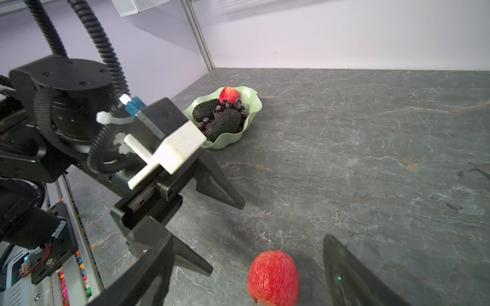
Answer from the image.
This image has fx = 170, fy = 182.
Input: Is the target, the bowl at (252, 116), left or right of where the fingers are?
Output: Right for the bowl at (252, 116).
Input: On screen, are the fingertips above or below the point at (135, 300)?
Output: The fingertips appear above the point at (135, 300) in the image.
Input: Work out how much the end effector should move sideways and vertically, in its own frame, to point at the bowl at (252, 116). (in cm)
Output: Go 2 cm to the right and 3 cm down.
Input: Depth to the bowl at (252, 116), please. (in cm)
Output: 38 cm or so.
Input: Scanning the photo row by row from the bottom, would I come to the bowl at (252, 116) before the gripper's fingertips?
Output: No.
